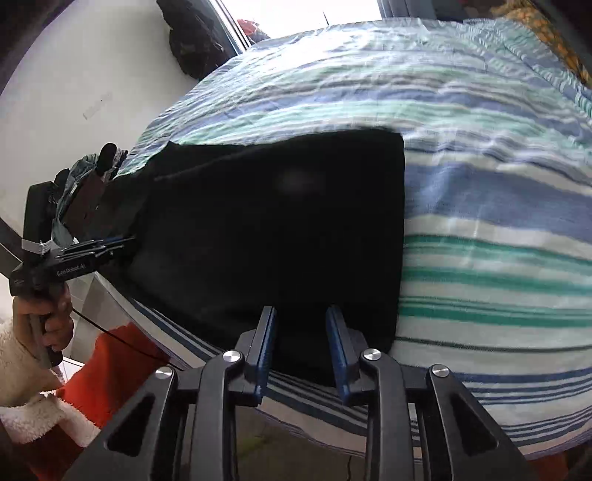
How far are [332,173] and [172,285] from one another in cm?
15.7

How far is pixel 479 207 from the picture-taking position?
107mm

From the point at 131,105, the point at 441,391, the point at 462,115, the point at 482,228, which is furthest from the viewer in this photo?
the point at 131,105

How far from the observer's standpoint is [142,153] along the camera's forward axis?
51.3cm

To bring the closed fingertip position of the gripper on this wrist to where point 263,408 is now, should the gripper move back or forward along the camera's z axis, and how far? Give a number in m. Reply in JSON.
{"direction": "back", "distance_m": 0.026}

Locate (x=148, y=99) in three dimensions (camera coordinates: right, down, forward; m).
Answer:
(-1.412, -1.444, 1.427)

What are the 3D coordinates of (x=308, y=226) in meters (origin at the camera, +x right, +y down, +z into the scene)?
(0.006, -0.016, 0.139)

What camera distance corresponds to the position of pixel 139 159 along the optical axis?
1.614ft

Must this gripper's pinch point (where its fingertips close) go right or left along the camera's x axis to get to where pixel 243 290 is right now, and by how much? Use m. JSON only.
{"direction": "left", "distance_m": 0.037}

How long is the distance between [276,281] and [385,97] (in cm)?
26.8

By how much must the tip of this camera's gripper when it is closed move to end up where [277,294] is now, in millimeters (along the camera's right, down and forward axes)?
(-13, -12, 4)

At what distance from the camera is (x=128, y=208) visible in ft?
0.922

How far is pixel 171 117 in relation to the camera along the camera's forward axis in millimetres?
616

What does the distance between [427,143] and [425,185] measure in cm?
5.7

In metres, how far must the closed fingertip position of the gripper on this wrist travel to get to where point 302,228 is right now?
0.052

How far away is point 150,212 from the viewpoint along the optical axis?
0.229m

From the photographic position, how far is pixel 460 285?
0.095 metres

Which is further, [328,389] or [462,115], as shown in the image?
[462,115]

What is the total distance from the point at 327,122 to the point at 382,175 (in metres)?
0.135

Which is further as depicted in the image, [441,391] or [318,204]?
[318,204]

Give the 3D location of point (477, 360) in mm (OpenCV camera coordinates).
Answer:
(86, 52, 74)

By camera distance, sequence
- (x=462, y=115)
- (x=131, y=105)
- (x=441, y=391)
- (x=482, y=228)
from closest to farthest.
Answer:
(x=441, y=391), (x=482, y=228), (x=462, y=115), (x=131, y=105)

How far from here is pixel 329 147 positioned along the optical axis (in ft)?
0.483

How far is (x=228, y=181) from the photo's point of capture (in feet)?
0.587

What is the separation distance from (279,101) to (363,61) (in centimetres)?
22.6

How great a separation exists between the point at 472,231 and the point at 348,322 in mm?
90

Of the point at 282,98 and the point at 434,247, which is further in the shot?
the point at 282,98
